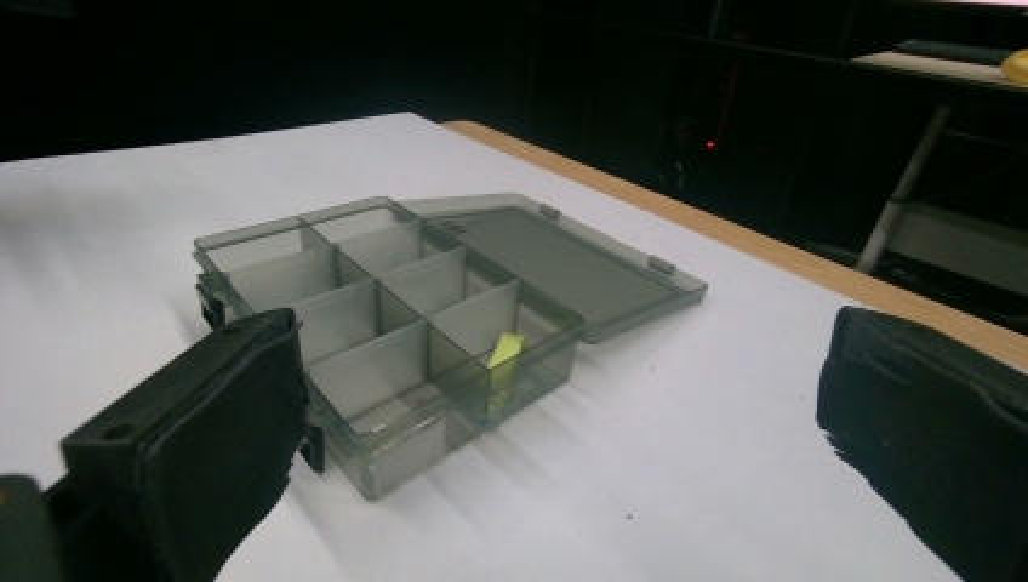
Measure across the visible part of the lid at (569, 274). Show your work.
True size ≈ 20.4 cm
Edges: (414, 201), (660, 317)
Size in pixels = √((660 - 414)² + (317 - 201)²) = 272 px
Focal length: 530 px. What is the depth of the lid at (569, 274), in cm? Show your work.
Distance = focal length · true size / size in pixels = 530 · 20.4 / 272 = 39.8 cm
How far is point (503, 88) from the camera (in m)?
1.30
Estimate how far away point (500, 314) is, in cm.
29.6
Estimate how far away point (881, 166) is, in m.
1.55
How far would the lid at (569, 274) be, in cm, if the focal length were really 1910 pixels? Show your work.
Distance = focal length · true size / size in pixels = 1910 · 20.4 / 272 = 143.2 cm
